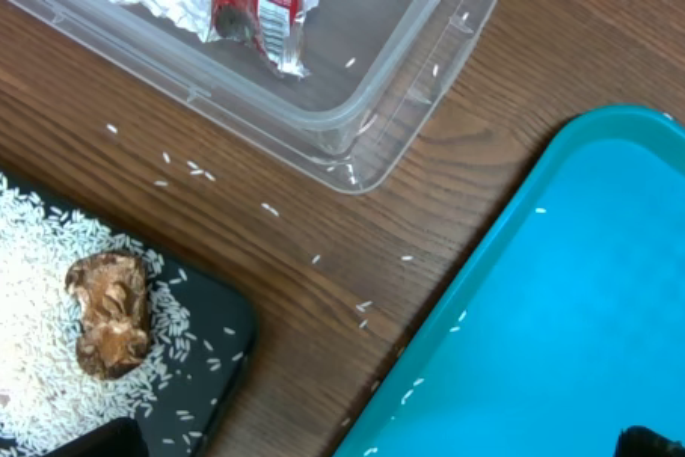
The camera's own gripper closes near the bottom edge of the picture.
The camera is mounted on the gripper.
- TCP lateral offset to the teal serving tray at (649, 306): right: 15.4 centimetres
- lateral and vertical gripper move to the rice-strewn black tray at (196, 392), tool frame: left: 10.2 centimetres and down: 10.7 centimetres
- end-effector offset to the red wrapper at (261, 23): left: 5.6 centimetres, up: 7.7 centimetres and forward: 18.7 centimetres
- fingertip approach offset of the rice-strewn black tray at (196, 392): 14.3 centimetres
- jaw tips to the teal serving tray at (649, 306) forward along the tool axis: 17.3 centimetres
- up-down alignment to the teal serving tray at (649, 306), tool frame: down: 6.9 centimetres
